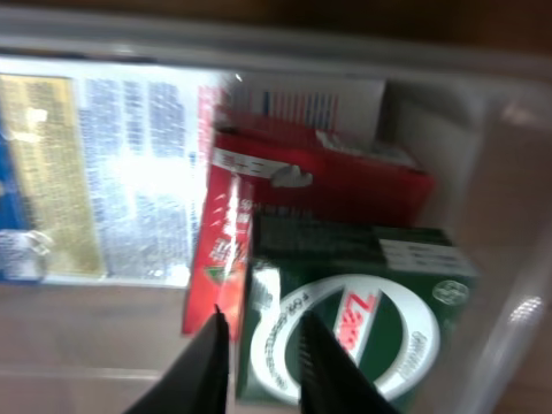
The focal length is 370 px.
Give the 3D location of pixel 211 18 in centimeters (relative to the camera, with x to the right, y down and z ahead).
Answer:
(-2.8, -8.0, 15.7)

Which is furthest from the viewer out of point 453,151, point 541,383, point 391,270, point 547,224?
point 541,383

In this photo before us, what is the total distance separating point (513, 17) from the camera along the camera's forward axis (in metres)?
0.163

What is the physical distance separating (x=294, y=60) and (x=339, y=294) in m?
0.106

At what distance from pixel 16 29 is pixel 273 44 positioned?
0.111m

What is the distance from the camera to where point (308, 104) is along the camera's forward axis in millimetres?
167

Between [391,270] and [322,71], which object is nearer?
[391,270]

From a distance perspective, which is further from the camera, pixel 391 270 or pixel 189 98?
pixel 189 98

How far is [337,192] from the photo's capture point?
136 millimetres

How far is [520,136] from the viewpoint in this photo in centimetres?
18.7

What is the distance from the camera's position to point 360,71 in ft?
0.554

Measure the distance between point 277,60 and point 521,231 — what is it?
0.541ft

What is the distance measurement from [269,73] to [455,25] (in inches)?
3.30

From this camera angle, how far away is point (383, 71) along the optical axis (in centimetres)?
17.0

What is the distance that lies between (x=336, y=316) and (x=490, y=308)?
170mm

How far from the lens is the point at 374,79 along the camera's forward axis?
168 mm

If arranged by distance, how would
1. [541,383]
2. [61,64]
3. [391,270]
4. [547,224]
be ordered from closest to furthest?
[391,270], [61,64], [547,224], [541,383]

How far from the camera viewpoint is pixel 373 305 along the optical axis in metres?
0.115

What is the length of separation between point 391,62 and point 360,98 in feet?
0.071

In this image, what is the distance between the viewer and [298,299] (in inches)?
4.44

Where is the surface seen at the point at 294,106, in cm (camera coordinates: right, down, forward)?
(0.8, -4.5, 16.7)

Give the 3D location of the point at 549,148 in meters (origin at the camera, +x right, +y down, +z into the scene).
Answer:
(0.138, -0.029, 0.191)
